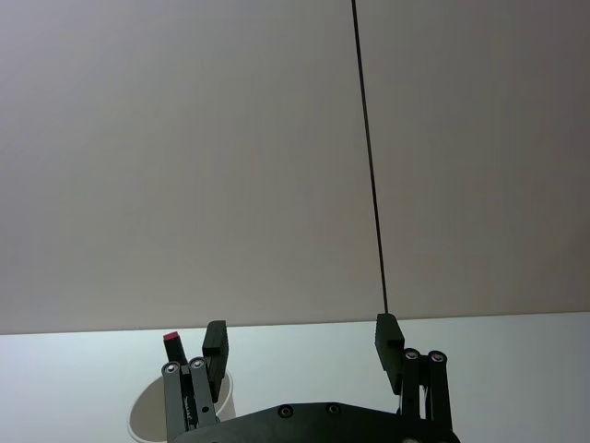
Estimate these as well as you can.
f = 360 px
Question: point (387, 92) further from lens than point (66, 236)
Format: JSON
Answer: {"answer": false}

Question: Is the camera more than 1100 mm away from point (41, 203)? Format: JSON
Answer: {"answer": false}

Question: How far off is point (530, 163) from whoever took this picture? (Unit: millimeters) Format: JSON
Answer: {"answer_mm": 429}

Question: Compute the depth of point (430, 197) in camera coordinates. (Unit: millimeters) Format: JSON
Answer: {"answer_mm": 466}

